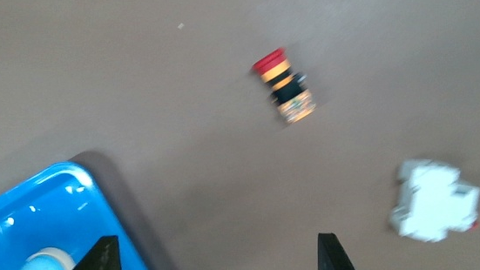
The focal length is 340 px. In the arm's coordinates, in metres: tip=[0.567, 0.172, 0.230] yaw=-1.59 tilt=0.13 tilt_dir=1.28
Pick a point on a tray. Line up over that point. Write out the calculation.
Tray: at (12, 230)
Spot straight below the gripper: (254, 152)
Error right in the image ≈ -0.315 m
Error up in the image ≈ -0.104 m
Image right, in the arm's axes = (cos(yaw), sin(yaw)) = (cos(-1.59), sin(-1.59)) = (-0.019, -1.000)
Image up, in the arm's axes = (-sin(yaw), cos(yaw)) = (1.000, -0.019)
Move = error right × image right + error up × image up = -0.315 × (-0.019, -1.000) + (-0.104) × (1.000, -0.019) = (-0.098, 0.317) m
Target = tip + move = (0.567, 0.172) + (-0.098, 0.317) = (0.469, 0.489) m
Distance to move = √((-0.098)² + 0.317²) = 0.332 m
Lined up before moving (within 0.02 m)? 0.332 ≥ 0.02, so no
